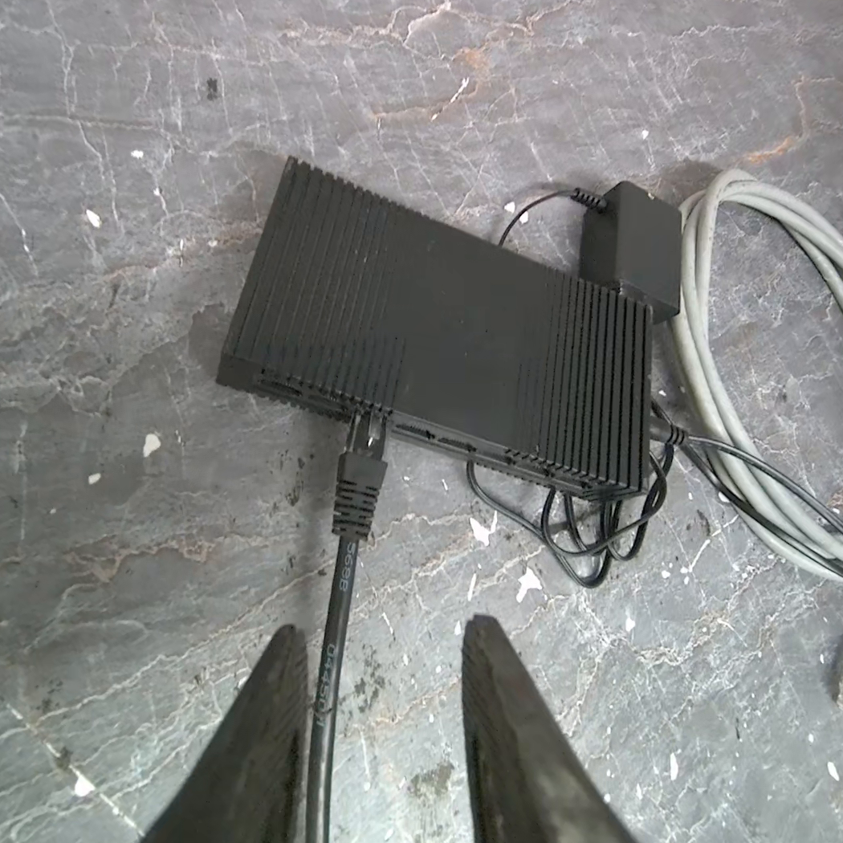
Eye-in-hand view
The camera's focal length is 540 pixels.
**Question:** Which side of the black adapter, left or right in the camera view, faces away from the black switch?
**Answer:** right

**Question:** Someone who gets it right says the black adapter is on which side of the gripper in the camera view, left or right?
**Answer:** right

